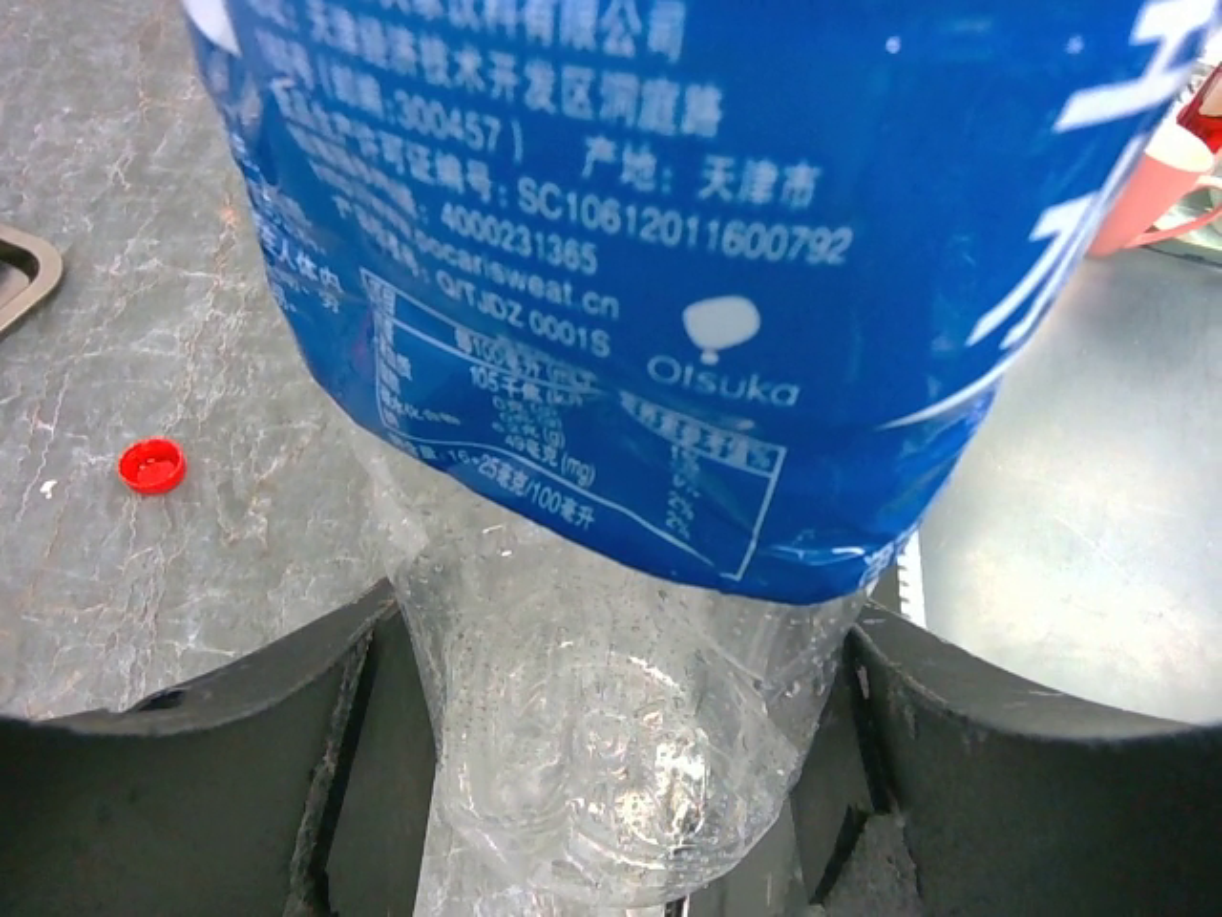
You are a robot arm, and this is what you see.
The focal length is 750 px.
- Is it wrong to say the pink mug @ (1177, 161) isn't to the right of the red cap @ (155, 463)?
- Yes
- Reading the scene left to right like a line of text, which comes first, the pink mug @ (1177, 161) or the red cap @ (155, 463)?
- The red cap
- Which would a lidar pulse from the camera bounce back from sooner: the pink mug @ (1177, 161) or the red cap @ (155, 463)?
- The red cap
